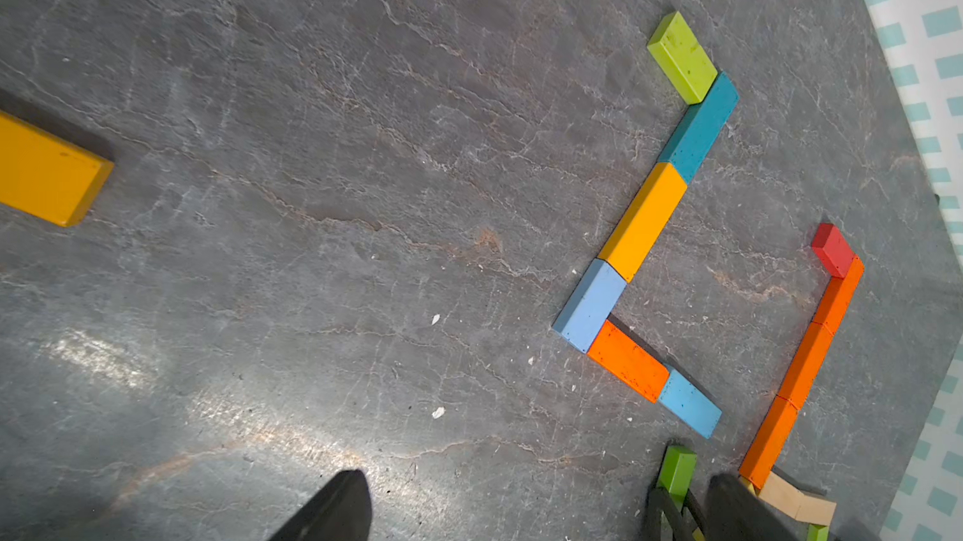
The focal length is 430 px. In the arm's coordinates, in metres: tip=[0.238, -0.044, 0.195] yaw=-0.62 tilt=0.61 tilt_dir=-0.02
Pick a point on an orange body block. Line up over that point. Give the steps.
Orange body block: at (615, 350)
Where the gripper would land: (377, 307)
Offset right in the image: about 0.171 m
Offset up in the image: about -0.051 m
Image right, in the arm's axes = (cos(yaw), sin(yaw)) = (cos(-0.62), sin(-0.62)) = (0.814, -0.581)
Image up, in the arm's axes = (-sin(yaw), cos(yaw)) = (0.581, 0.814)
Move = offset right * image right + offset up * image up = 0.171 * (0.814, -0.581) + (-0.051) * (0.581, 0.814) = (0.110, -0.141) m
Goal = tip + move = (0.238, -0.044) + (0.110, -0.141) = (0.348, -0.185) m
Distance to move = sqrt(0.110^2 + (-0.141)^2) = 0.179 m
Lined up before the move (within 0.02 m)? 0.179 >= 0.02, so no
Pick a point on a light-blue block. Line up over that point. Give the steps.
Light-blue block: at (594, 297)
Where the gripper would land: (377, 307)
Offset right in the image: about 0.149 m
Offset up in the image: about -0.009 m (measured parallel to the ground, though from here the point appears above the landing spot)
Image right, in the arm's axes = (cos(yaw), sin(yaw)) = (cos(-0.62), sin(-0.62)) = (0.814, -0.581)
Image up, in the arm's axes = (-sin(yaw), cos(yaw)) = (0.581, 0.814)
Move = offset right * image right + offset up * image up = 0.149 * (0.814, -0.581) + (-0.009) * (0.581, 0.814) = (0.116, -0.094) m
Goal = tip + move = (0.238, -0.044) + (0.116, -0.094) = (0.354, -0.138) m
Distance to move = sqrt(0.116^2 + (-0.094)^2) = 0.149 m
Lined up before the move (within 0.02 m)? 0.149 >= 0.02, so no
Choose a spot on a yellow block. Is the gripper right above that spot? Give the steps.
Yellow block: at (654, 204)
Where the gripper would land: (377, 307)
Offset right in the image: about 0.203 m
Offset up in the image: about 0.053 m
Image right, in the arm's axes = (cos(yaw), sin(yaw)) = (cos(-0.62), sin(-0.62)) = (0.814, -0.581)
Image up, in the arm's axes = (-sin(yaw), cos(yaw)) = (0.581, 0.814)
Move = offset right * image right + offset up * image up = 0.203 * (0.814, -0.581) + 0.053 * (0.581, 0.814) = (0.196, -0.075) m
Goal = tip + move = (0.238, -0.044) + (0.196, -0.075) = (0.434, -0.119) m
Distance to move = sqrt(0.196^2 + (-0.075)^2) = 0.210 m
Lined up (within 0.02 m)? 0.210 >= 0.02, so no
